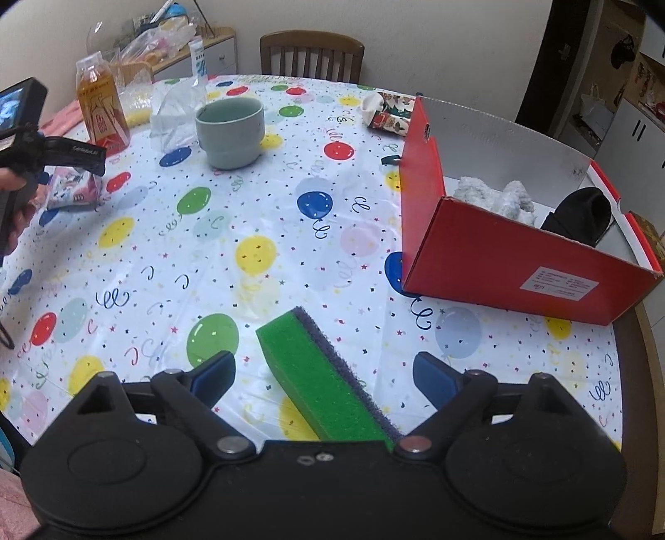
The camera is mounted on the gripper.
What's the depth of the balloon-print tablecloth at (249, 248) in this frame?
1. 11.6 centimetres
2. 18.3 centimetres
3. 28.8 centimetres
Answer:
3. 28.8 centimetres
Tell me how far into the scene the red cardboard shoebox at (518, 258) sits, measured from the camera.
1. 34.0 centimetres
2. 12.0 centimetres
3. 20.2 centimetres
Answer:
3. 20.2 centimetres
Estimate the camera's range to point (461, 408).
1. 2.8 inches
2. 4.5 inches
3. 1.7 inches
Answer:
1. 2.8 inches
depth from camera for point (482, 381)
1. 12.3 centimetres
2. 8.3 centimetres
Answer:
2. 8.3 centimetres
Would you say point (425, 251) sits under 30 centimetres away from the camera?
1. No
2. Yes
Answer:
2. Yes
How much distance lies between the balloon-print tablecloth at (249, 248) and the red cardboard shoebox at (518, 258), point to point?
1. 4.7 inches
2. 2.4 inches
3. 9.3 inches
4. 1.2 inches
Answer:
3. 9.3 inches
